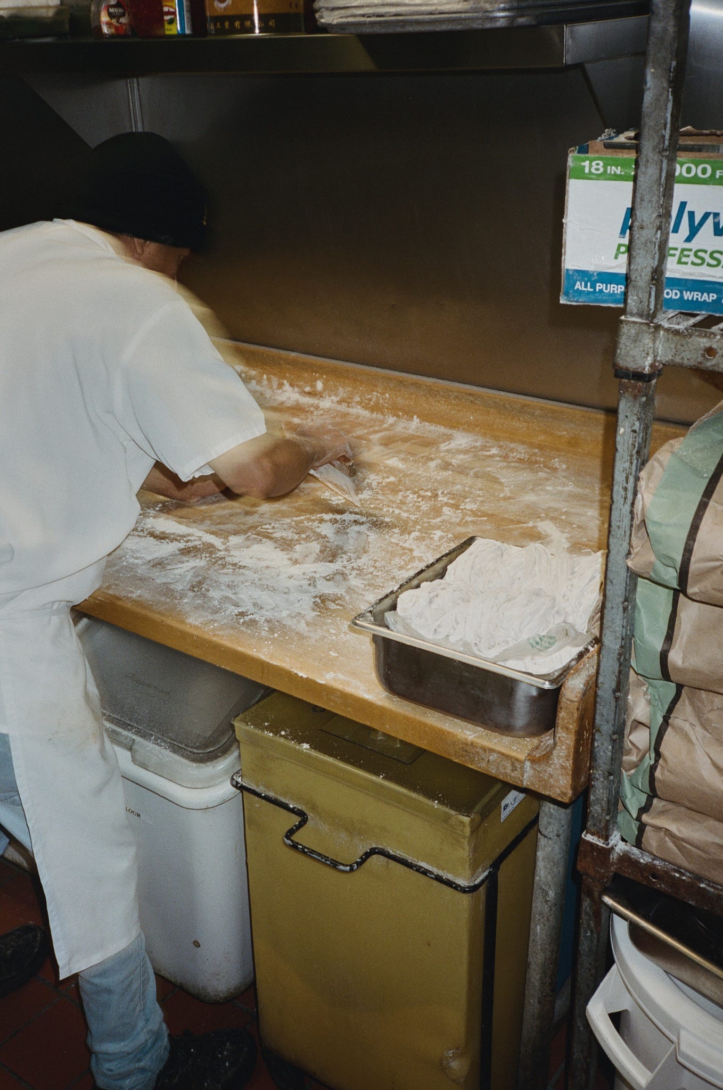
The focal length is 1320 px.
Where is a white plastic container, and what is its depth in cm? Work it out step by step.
Location: (181, 804)
Edge pixels: (148, 641), (217, 1001)
Size in pixels = sqrt((217 - 148)**2 + (1001 - 641)**2) = 367 px
Physical size ~ 60.5 cm
Distance from the camera = focal length * physical size / size in pixels = 1320 * 60.5 / 367 = 217.6 cm
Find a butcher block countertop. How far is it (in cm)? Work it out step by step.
Location: (373, 546)
Edge pixels: (81, 607), (679, 433)
Size in pixels = sqrt((679 - 81)**2 + (607 - 433)**2) = 623 px
Physical size ~ 102.8 cm
Distance from the camera = focal length * physical size / size in pixels = 1320 * 102.8 / 623 = 217.8 cm
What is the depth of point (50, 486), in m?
1.86
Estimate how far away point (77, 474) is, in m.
1.87
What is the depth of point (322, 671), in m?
1.83
